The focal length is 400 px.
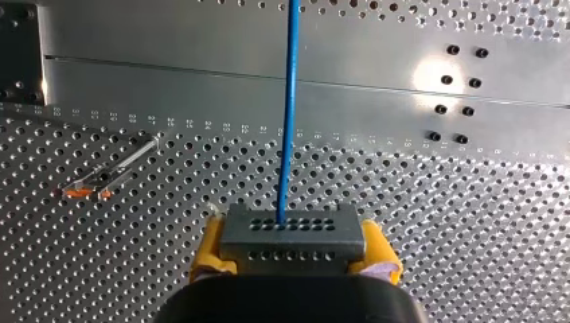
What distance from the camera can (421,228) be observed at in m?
0.477

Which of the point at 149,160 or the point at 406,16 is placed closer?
the point at 406,16

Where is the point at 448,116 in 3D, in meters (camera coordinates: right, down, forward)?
(0.174, -0.061, 0.437)

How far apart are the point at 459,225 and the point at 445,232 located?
1.7 centimetres

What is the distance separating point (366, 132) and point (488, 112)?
0.131 metres

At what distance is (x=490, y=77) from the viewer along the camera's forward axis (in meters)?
0.425

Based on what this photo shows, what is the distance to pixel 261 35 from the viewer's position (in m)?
0.410

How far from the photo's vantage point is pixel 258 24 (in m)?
0.407

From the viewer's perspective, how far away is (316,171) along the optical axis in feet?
1.491

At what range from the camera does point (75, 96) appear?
427 millimetres

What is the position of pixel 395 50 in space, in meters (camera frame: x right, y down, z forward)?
(0.112, -0.125, 0.416)

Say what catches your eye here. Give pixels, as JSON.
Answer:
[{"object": "connector", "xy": [292, 233]}]

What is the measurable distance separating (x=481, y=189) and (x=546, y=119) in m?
0.099

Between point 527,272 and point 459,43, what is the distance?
0.291 meters

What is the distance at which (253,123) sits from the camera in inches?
17.22

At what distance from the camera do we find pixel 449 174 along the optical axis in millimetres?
457

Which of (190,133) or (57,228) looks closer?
(190,133)

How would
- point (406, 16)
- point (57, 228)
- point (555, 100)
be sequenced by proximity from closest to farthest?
point (406, 16) < point (555, 100) < point (57, 228)
